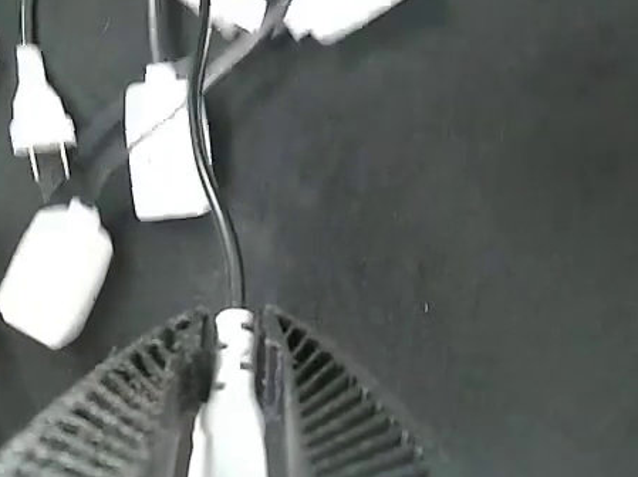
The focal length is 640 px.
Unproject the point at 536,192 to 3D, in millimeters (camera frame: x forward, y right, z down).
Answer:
(257, 85, -18)

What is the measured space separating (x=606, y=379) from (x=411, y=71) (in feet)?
0.479

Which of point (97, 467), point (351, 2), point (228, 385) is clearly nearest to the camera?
point (97, 467)

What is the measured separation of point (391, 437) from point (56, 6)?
9.59 inches

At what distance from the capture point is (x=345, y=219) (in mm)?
265

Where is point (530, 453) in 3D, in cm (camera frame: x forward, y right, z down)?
(27.0, 8.7, 8.9)

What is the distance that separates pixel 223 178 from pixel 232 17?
64mm

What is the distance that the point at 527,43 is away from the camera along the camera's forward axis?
25.1 cm

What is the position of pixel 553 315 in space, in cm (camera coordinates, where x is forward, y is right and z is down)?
(26.2, 9.4, 3.1)

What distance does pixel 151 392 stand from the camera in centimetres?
10.0

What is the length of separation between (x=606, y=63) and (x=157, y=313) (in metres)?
0.208

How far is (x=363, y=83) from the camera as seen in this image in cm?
25.9

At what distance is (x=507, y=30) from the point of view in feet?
0.825

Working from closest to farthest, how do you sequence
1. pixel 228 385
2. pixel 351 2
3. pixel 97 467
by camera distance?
pixel 97 467
pixel 228 385
pixel 351 2

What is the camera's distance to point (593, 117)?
25.2cm

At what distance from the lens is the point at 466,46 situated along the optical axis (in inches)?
9.98

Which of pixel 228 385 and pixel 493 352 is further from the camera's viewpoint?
pixel 493 352

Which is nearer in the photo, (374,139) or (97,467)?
(97,467)

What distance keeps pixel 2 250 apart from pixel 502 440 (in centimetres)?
23.0

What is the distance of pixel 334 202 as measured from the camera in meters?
0.265

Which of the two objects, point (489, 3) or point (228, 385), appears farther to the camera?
point (489, 3)

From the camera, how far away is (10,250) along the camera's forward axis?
0.913ft

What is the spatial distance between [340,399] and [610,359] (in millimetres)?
198
